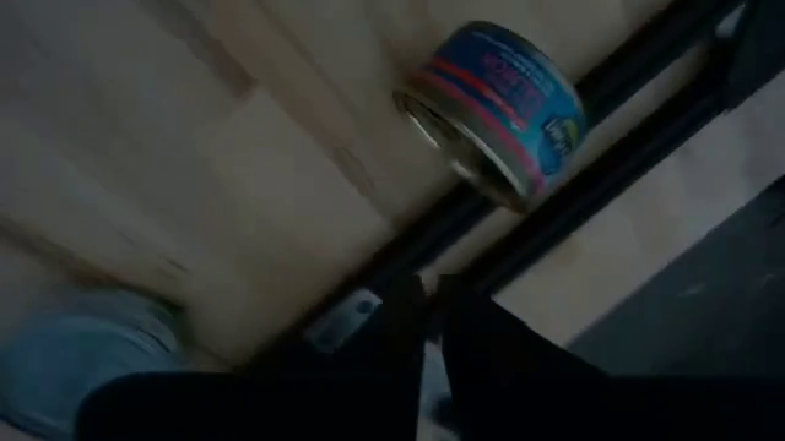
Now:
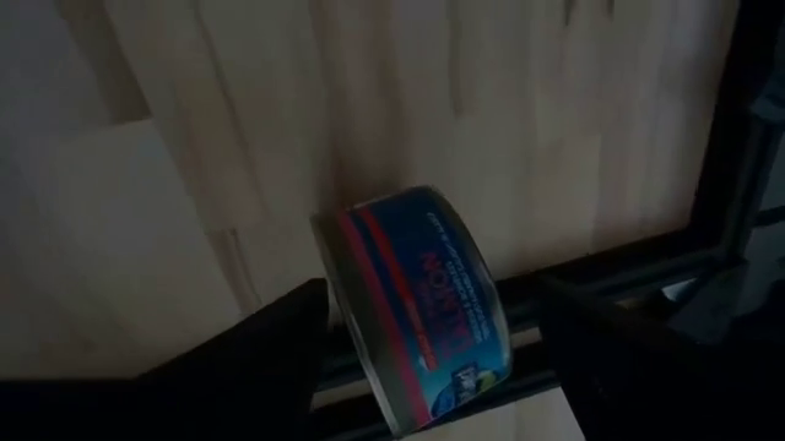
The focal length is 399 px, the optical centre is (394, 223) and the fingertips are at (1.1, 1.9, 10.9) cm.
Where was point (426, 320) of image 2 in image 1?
[504, 97]
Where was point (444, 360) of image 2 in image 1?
[529, 118]
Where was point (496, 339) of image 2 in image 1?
[562, 91]
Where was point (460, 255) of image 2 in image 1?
[510, 46]
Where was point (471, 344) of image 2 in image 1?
[544, 99]
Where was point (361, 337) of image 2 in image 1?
[469, 131]
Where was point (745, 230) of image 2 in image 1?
out of view
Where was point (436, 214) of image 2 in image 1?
[479, 31]
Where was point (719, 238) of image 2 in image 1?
out of view
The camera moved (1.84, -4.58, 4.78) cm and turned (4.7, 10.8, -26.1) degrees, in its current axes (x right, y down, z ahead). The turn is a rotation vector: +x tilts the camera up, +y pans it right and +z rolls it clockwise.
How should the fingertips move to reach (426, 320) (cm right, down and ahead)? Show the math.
Same point in image 1: (504, 97)
Lens distortion: small
Corrected for the turn = (504, 97) rotated by (-4.7, -10.8, 26.1) degrees = (461, 177)
Disparity in y = 177 − 320 = -143 px
Pixels from centre = 177 − 223 = -46 px
Depth = (focal length × move down − pixels from centre × move ahead) ÷ disparity = (399 × (-4.58) − (-46) × 4.78) ÷ (-143) = (-1827.42 − (-219.88)) ÷ (-143) = -1607.54 ÷ (-143) = 11.2 cm
Right of the camera = (x − centre x) × depth ÷ focal length = (426 − 394) × 11.2 ÷ 399 = 0.9 cm
Down from the camera = (y − centre y) × depth ÷ focal length = (320 − 223) × 11.2 ÷ 399 = 2.7 cm
Offset = (right, down, depth) − fingertips = (0.9, 2.7, 11.2) − (1.1, 1.9, 10.9) = (-0.2, 0.8, 0.3) cm
If I closed now, would that point be between the fingertips? yes
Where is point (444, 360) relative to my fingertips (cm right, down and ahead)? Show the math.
Same point in image 1: (529, 118)
Lens distortion: small
Corrected for the turn = (529, 118) rotated by (-4.7, -10.8, 26.1) degrees = (473, 205)
Disparity in y = 205 − 360 = -155 px
Pixels from centre = 205 − 223 = -18 px
Depth = (focal length × move down − pixels from centre × move ahead) ÷ disparity = (399 × (-4.58) − (-18) × 4.78) ÷ (-155) = (-1827.42 − (-86.04)) ÷ (-155) = -1741.38 ÷ (-155) = 11.2 cm
Right of the camera = (x − centre x) × depth ÷ focal length = (444 − 394) × 11.2 ÷ 399 = 1.4 cm
Down from the camera = (y − centre y) × depth ÷ focal length = (360 − 223) × 11.2 ÷ 399 = 3.8 cm
Offset = (right, down, depth) − fingertips = (1.4, 3.8, 11.2) − (1.1, 1.9, 10.9) = (0.3, 1.9, 0.3) cm
If I closed now, would that point be between the fingertips? no
